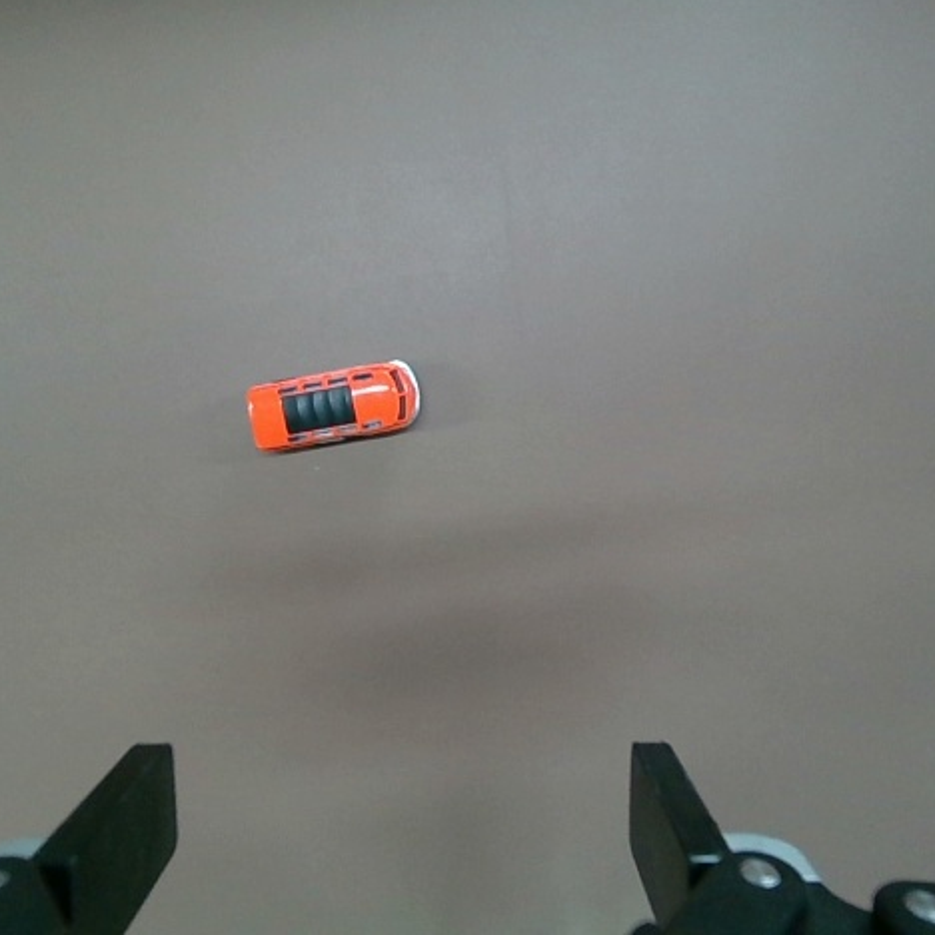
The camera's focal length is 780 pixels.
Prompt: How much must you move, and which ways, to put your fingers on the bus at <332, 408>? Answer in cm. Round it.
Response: Shift 8 centimeters to the left, 7 centimeters up and 40 centimeters forward.

